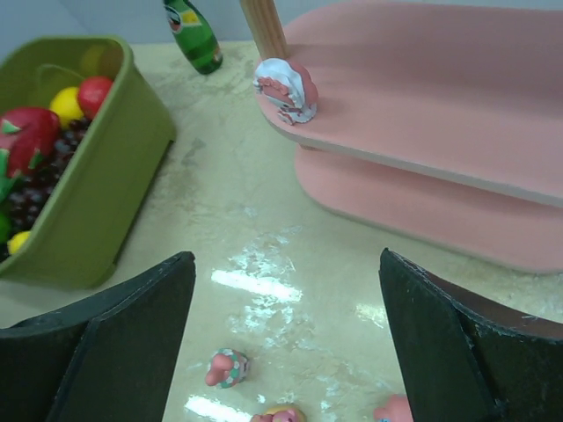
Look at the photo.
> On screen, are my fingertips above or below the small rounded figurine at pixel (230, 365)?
In the 2D image, the fingertips are above the small rounded figurine at pixel (230, 365).
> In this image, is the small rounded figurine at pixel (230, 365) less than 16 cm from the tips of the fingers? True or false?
False
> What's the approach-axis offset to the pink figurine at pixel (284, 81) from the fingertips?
It's 17.4 cm.
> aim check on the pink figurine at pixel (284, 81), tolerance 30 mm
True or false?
True
